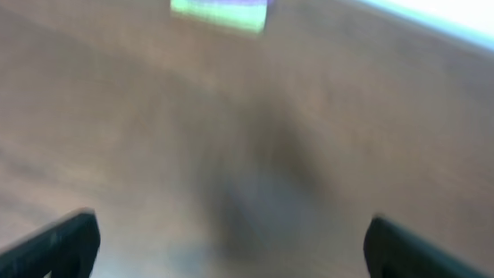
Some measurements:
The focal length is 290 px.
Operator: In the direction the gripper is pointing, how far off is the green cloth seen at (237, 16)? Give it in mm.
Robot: 429 millimeters
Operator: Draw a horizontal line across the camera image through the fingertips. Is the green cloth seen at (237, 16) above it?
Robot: yes
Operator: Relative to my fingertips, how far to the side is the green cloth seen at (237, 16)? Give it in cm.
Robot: right by 1.1 centimeters
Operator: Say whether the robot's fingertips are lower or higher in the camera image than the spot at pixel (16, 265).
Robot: higher
